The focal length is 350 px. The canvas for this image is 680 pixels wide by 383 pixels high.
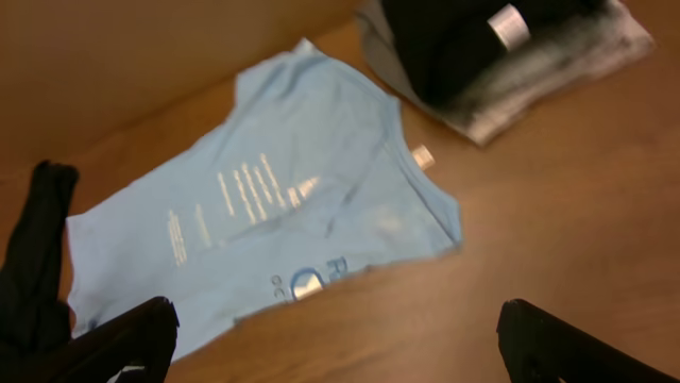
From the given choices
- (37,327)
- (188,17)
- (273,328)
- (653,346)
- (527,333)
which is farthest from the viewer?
(37,327)

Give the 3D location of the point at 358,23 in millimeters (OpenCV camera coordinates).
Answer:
(36, -273, 566)

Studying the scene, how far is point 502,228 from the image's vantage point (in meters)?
0.449

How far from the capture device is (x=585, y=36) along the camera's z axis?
0.400 metres

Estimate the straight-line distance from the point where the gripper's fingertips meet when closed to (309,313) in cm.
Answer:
43.7

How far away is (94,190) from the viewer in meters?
0.738

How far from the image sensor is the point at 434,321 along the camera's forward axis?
1.463ft

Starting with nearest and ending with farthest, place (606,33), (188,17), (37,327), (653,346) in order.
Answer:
(653,346), (606,33), (188,17), (37,327)

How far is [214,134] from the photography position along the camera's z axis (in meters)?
0.658

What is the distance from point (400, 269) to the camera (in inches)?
18.82

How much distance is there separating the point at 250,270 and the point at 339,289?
0.156 meters

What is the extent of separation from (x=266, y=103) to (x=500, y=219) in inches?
17.31

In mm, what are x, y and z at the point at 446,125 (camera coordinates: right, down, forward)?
(163, -96, 511)

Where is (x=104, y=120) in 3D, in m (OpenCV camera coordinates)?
(-0.498, -0.149, 0.733)

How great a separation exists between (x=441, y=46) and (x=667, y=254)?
34.7 cm

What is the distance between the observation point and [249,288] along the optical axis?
1.800ft

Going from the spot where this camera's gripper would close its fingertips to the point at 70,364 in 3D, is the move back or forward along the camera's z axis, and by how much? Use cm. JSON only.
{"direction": "back", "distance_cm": 3.5}

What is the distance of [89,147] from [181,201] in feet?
1.080

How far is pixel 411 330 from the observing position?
453mm

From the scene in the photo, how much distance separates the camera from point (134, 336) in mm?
76

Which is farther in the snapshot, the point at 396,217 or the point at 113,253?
the point at 113,253

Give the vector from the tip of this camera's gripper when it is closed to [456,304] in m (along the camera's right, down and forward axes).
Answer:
(0.154, 0.113, 0.348)

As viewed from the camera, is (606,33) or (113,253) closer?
(606,33)

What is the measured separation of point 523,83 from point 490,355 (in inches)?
13.50

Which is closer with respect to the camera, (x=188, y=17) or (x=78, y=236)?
(x=188, y=17)

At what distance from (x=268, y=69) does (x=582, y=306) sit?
599mm

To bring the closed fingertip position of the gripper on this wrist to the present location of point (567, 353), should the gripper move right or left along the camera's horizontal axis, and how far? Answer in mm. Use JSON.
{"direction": "right", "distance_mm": 46}
